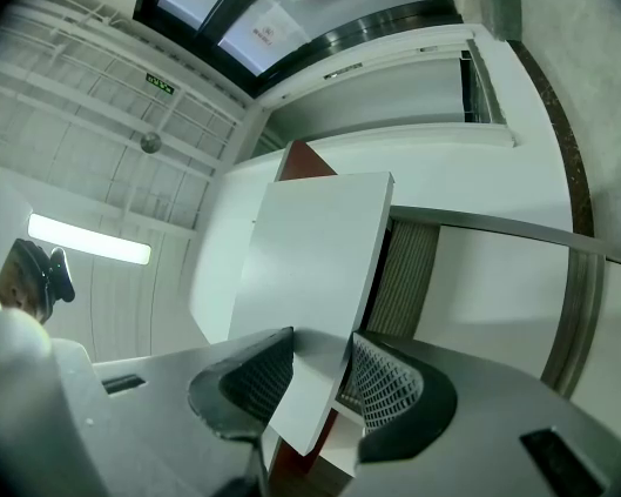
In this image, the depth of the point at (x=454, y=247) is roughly 12.0 centimeters.
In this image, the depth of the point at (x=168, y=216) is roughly 172.3 centimeters.
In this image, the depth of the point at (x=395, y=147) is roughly 60.0 centimeters.
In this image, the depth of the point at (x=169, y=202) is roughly 170.1 centimeters.
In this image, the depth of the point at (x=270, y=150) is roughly 236.5 centimeters.
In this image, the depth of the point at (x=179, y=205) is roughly 178.9 centimeters.
